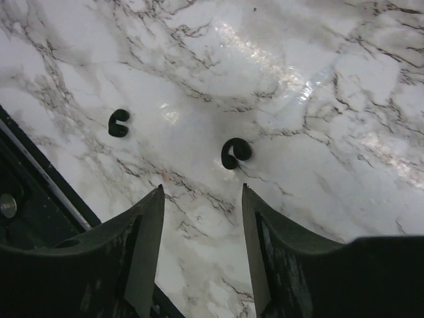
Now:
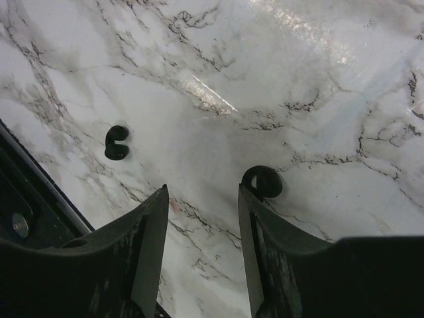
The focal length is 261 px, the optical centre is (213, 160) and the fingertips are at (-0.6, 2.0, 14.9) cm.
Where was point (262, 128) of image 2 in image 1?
[237, 111]
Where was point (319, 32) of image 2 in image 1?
[278, 45]
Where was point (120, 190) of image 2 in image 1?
[117, 166]
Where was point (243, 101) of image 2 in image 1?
[225, 91]
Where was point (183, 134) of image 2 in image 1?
[177, 116]
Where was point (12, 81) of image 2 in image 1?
[20, 72]
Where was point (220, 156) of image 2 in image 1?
[206, 133]
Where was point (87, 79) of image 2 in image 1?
[96, 72]
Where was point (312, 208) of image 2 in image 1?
[272, 169]
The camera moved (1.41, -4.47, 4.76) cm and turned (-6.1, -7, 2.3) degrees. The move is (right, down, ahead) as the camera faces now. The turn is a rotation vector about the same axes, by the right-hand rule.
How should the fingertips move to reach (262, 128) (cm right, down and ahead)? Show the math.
In image 1: (237, 111)
Lens distortion: small
With the camera's turn undone = (237, 111) rotated by (6.1, 7, -2.3) degrees = (268, 79)
Parallax in y = 79 − 128 = -49 px
Pixels from centre = 79 − 160 = -81 px
Depth = (focal length × move down − pixels from centre × move ahead) / parallax = (261 × (-4.47) − (-81) × 4.76) / (-49) = (-1166.67 − (-385.56)) / (-49) = -781.11 / (-49) = 15.9 cm
Right of the camera = (x − centre x) × depth / focal length = (262 − 213) × 15.9 / 261 = 3.0 cm
Down from the camera = (y − centre y) × depth / focal length = (128 − 160) × 15.9 / 261 = -1.9 cm
From the fingertips = (right, down, depth) − fingertips = (3.0, -1.9, 15.9) − (-0.6, 2.0, 14.9) = (3.6, -3.9, 1.0) cm
Between the fingers? no
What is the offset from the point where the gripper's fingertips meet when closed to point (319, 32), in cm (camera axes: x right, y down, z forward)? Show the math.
In image 1: (278, 45)
Lens distortion: small
With the camera's turn undone = (278, 45) rotated by (6.1, 7, -2.3) degrees = (312, 1)
Parallax in y = 1 − 32 = -31 px
Pixels from centre = 1 − 160 = -159 px
Depth = (focal length × move down − pixels from centre × move ahead) / parallax = (261 × (-4.47) − (-159) × 4.76) / (-31) = (-1166.67 − (-756.84)) / (-31) = -409.83 / (-31) = 13.2 cm
Right of the camera = (x − centre x) × depth / focal length = (319 − 213) × 13.2 / 261 = 5.4 cm
Down from the camera = (y − centre y) × depth / focal length = (32 − 160) × 13.2 / 261 = -6.5 cm
From the fingertips = (right, down, depth) − fingertips = (5.4, -6.5, 13.2) − (-0.6, 2.0, 14.9) = (6.0, -8.5, -1.7) cm
Between the fingers? no
